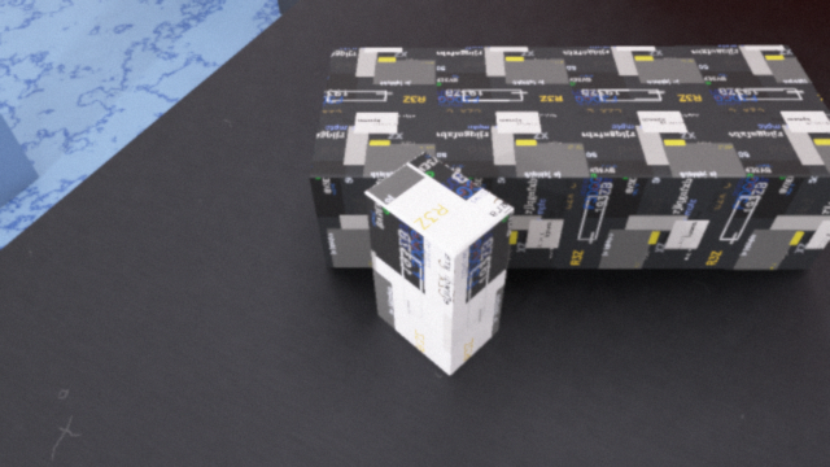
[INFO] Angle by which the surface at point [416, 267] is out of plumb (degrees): 0
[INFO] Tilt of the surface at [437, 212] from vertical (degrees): 90
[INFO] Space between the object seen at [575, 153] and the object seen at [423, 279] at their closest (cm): 0.5
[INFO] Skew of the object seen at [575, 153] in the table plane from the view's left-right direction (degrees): 1
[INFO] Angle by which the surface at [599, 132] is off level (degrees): 0
